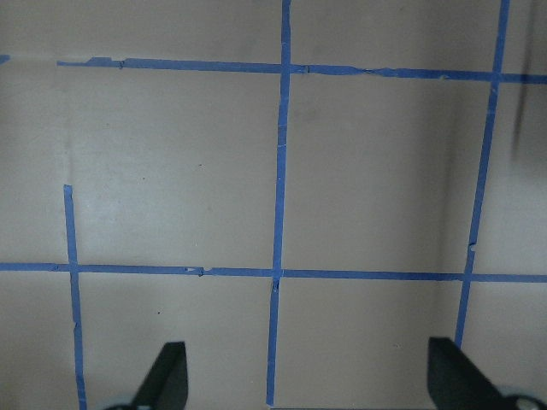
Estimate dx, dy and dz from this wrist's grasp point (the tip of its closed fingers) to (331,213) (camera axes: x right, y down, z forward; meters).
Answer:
(0.055, -0.047, 0.316)

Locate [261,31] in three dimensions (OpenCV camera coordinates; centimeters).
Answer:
(-1.5, -19.0, 43.3)

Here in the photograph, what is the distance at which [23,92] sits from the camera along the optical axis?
440 mm

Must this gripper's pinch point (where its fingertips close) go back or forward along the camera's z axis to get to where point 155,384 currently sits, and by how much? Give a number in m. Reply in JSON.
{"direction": "back", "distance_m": 0.045}

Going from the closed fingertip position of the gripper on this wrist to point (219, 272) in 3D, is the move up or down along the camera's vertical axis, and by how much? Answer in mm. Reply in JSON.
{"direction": "down", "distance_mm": 26}

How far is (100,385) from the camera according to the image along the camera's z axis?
0.52 metres

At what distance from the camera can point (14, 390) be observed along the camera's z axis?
514 millimetres

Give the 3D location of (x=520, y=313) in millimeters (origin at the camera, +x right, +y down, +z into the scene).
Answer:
(314, 139, 508)

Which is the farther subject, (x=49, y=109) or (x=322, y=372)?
(x=322, y=372)

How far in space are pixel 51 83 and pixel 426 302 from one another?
513 mm

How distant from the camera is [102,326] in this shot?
499 mm

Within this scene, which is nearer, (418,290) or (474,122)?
(474,122)

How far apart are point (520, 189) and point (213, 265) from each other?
381mm

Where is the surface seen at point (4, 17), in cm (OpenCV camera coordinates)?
(-29.1, -20.2, 42.3)

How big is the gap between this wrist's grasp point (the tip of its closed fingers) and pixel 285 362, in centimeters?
38.4

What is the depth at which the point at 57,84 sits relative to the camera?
439 millimetres

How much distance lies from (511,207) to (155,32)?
1.506 ft

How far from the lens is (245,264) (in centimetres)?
48.7

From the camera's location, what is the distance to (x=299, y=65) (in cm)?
44.1

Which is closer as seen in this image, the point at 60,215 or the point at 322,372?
the point at 60,215

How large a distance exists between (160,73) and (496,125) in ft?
1.27

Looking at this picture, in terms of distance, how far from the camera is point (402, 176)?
0.47 m

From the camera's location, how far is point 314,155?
462mm

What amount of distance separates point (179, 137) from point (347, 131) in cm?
19.3

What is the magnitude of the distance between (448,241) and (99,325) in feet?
1.46
